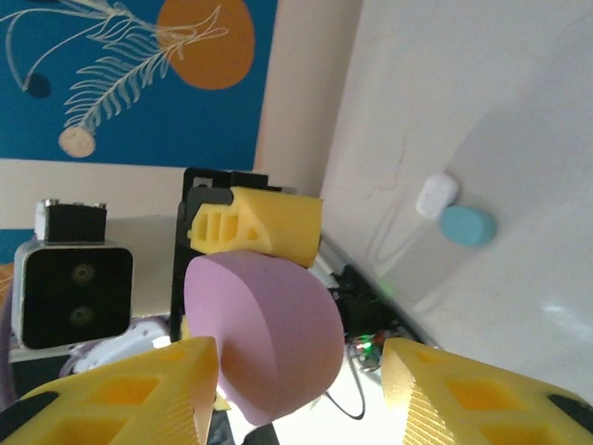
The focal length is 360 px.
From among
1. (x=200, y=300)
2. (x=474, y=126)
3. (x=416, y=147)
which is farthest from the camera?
(x=416, y=147)

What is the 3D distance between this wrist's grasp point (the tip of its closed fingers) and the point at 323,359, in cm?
1.0

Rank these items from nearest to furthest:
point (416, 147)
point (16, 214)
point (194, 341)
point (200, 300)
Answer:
point (194, 341) → point (200, 300) → point (416, 147) → point (16, 214)

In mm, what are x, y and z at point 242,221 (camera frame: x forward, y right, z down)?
(124, -17, 0)

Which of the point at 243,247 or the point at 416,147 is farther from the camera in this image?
the point at 416,147

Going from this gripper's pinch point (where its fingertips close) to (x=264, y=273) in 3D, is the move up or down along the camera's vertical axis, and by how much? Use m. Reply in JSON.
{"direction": "up", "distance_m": 0.021}

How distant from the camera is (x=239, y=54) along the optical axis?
2.043 ft

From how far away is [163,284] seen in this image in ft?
0.610

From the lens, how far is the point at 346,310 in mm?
529

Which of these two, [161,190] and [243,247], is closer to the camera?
[243,247]

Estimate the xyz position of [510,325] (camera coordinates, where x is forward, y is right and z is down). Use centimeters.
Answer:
(37.8, 22.7, 11.0)

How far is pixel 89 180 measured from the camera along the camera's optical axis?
0.623 metres

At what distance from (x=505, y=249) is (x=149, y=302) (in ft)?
1.175

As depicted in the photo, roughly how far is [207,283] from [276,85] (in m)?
0.626

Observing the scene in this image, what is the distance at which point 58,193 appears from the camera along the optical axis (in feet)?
2.012

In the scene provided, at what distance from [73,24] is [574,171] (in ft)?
2.142

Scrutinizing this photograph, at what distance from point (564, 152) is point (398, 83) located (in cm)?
26.1

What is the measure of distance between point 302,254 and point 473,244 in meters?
0.333

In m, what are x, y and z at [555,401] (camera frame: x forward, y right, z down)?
(0.060, 0.044, 0.030)

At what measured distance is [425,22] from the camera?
1.576 ft

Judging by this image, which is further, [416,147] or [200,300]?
[416,147]

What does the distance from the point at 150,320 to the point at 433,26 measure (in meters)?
0.487

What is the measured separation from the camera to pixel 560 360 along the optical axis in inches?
13.16

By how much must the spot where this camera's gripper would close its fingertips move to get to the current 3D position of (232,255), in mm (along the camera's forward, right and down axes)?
(12, -20, -24)

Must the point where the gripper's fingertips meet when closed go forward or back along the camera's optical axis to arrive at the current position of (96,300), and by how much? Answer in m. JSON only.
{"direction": "forward", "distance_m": 0.059}

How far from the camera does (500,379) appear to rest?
0.068m

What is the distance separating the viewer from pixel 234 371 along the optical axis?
0.299 ft
